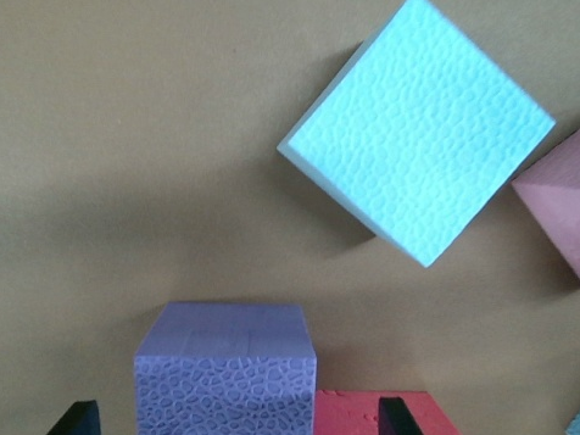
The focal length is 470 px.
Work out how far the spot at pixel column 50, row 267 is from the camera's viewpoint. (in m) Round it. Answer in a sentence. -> The camera is separated from the spot at pixel column 50, row 267 by 0.20 metres.
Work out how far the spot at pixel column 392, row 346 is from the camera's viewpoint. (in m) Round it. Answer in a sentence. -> The camera is separated from the spot at pixel column 392, row 346 by 0.21 metres.
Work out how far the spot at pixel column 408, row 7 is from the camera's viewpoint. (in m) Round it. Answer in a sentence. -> The camera is separated from the spot at pixel column 408, row 7 by 0.14 metres.
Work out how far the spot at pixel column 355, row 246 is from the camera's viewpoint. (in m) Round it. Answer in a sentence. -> The camera is separated from the spot at pixel column 355, row 246 by 0.21 metres.
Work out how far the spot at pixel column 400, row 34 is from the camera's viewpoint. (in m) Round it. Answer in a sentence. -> The camera is separated from the spot at pixel column 400, row 34 by 0.14 metres.
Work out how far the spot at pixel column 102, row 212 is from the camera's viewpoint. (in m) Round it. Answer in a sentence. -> The camera is separated from the spot at pixel column 102, row 212 by 0.20 metres.
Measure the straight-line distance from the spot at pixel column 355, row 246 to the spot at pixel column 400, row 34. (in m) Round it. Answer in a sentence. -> The spot at pixel column 400, row 34 lies at a distance from the spot at pixel column 355, row 246 of about 0.09 metres.
